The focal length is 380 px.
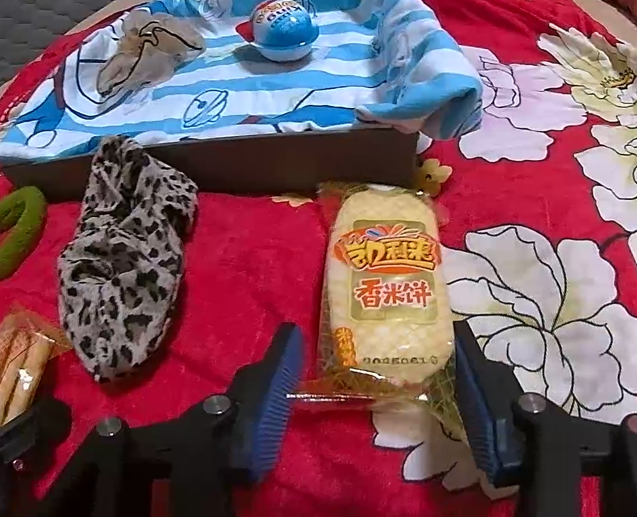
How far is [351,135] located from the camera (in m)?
0.155

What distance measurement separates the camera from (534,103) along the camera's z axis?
0.198m

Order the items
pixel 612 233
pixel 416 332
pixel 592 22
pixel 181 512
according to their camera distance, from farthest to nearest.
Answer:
pixel 592 22 → pixel 612 233 → pixel 416 332 → pixel 181 512

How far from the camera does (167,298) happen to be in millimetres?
124

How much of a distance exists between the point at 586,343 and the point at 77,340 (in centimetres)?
18.6

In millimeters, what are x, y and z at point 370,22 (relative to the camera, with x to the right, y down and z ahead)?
(38, -200, 273)

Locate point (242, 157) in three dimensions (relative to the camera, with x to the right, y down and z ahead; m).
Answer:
(-0.037, -0.047, 0.173)

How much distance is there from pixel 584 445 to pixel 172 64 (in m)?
0.355

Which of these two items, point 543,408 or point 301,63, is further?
point 301,63

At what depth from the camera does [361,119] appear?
0.150 meters

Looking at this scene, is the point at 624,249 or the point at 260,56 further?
the point at 260,56

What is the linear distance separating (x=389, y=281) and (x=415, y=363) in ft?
0.091

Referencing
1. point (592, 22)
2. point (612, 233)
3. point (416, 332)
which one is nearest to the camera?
point (416, 332)

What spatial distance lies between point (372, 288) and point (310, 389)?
3.8cm

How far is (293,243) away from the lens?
0.160m

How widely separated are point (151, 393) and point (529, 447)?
0.125 metres

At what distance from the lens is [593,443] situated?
5.9 cm

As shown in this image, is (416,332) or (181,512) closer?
(181,512)

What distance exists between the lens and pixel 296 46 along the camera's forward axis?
235mm

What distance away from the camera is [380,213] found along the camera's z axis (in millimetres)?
135

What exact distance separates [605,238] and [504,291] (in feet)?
0.180

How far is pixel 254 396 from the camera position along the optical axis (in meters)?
0.087

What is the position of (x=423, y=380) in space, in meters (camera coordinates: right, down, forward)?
(0.028, 0.034, 0.098)
